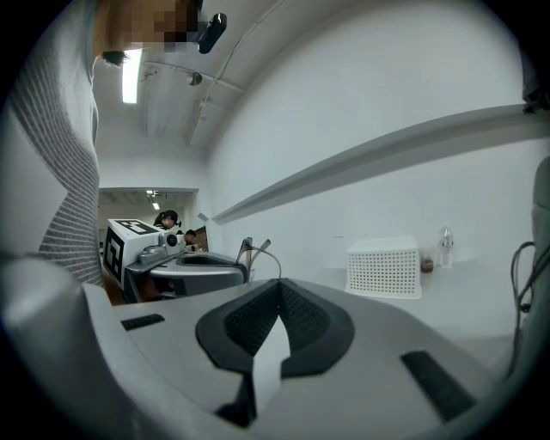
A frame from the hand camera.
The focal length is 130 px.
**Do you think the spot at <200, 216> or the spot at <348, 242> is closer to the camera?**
the spot at <348, 242>

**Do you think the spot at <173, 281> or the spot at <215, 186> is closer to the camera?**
the spot at <173, 281>

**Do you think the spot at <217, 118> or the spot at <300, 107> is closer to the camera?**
the spot at <300, 107>

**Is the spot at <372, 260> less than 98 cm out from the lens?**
yes

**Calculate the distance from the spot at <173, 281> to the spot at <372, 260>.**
~62.1 cm

